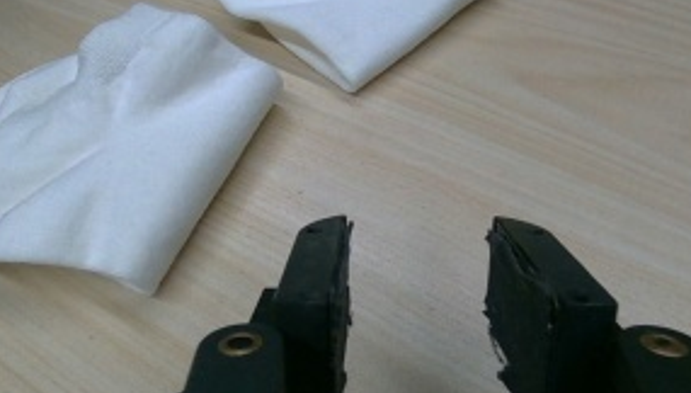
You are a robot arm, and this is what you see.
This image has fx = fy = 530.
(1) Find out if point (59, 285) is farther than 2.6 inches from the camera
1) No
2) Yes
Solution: 2
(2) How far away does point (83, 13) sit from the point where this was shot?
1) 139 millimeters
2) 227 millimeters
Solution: 2
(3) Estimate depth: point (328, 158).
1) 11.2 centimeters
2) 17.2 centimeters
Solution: 2
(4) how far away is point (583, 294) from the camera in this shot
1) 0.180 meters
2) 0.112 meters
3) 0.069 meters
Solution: 3
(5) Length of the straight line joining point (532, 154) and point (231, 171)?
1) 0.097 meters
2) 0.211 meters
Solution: 1
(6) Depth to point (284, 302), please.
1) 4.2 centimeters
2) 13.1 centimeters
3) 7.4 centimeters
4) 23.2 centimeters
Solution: 3
